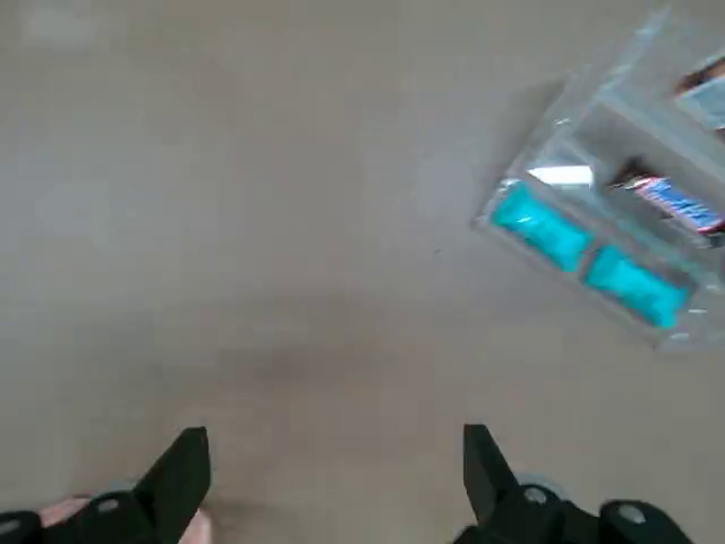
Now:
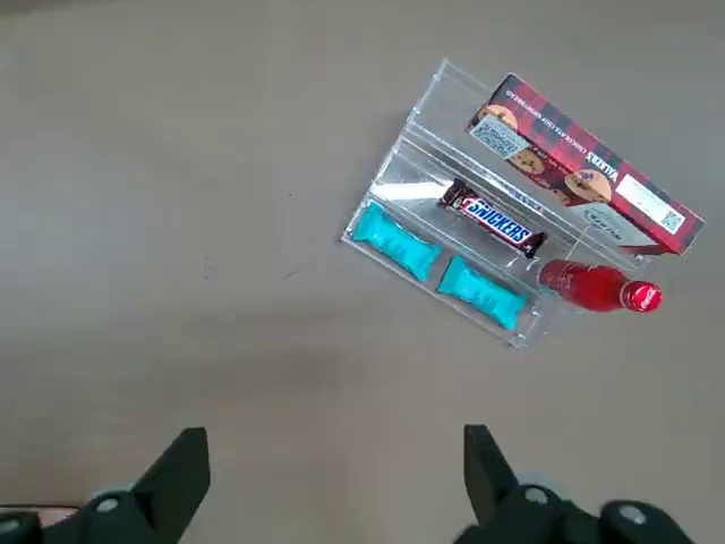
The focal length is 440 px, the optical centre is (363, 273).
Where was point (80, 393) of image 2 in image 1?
[188, 382]
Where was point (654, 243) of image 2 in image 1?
out of view
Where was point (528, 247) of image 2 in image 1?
[714, 235]
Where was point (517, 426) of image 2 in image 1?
[662, 437]
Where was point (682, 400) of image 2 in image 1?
out of view
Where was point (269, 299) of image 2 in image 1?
[394, 288]
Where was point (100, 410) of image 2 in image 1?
[207, 401]
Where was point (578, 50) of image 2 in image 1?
out of view
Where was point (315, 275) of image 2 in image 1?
[446, 263]
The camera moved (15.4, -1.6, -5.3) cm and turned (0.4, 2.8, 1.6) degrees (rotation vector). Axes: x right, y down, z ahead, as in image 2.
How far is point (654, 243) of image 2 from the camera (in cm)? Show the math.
Same point in image 1: out of view, so can't triangulate
Estimated depth ≈ 43.1 cm
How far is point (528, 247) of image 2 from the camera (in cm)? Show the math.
Same point in image 1: (714, 235)
Lens distortion: small
Without the rotation = (714, 235) rotated by (-0.4, -2.8, -1.6) degrees = (679, 230)
Parallax in x = 679 - 528 = 151 px
Pixels from centre = 679 - 363 = 316 px
Depth = (focal length · move right - pixels from centre · move ahead) / parallax = (440 · 15.4 - 316 · (-5.3)) / 151 = (6776 - (-1674.8)) / 151 = 8450.8 / 151 = 56.0 cm
